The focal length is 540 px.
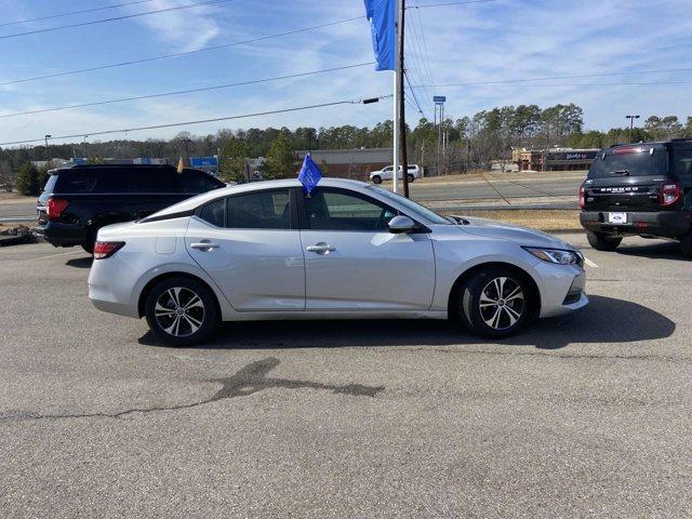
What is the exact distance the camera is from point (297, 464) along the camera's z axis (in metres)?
3.22

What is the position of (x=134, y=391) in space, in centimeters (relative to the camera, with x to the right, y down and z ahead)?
(-170, 106, 435)

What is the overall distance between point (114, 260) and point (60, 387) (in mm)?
1380

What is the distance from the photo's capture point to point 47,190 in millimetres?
10727

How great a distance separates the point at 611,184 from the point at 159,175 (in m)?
8.65

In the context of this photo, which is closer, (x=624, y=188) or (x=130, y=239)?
(x=130, y=239)

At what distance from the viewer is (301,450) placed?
338cm

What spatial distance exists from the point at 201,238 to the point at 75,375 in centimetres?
164

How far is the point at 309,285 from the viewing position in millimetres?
5203

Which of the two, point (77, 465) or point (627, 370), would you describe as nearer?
point (77, 465)

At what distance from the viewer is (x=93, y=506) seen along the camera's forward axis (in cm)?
287

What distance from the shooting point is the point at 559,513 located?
2701 mm

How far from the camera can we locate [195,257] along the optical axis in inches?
206

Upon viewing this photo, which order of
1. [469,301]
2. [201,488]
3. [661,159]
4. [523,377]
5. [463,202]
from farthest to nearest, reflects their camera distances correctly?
[463,202] → [661,159] → [469,301] → [523,377] → [201,488]

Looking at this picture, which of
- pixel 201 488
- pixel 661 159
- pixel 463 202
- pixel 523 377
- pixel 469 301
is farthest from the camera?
pixel 463 202

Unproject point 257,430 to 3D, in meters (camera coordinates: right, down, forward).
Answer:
(-0.59, 1.15, 3.64)

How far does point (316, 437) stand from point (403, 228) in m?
2.26

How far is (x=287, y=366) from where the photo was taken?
480 cm

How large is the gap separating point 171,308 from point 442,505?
3.49m

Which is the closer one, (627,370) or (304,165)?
(627,370)

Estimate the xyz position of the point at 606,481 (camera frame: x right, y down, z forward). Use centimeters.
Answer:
(141, 121, 295)

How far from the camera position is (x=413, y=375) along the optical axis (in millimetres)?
4484

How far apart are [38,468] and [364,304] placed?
2940 millimetres
